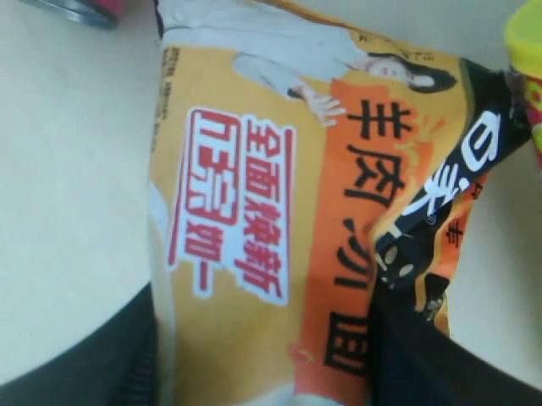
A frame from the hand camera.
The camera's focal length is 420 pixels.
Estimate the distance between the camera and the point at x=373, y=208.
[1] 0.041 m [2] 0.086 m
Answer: [2] 0.086 m
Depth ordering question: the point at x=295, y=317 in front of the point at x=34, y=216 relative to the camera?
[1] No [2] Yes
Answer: [2] Yes
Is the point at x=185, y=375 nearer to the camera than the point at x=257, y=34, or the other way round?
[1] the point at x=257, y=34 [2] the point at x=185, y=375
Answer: [2] the point at x=185, y=375
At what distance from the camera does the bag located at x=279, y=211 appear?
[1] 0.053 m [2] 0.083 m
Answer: [2] 0.083 m
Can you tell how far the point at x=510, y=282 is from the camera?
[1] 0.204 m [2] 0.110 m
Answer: [1] 0.204 m
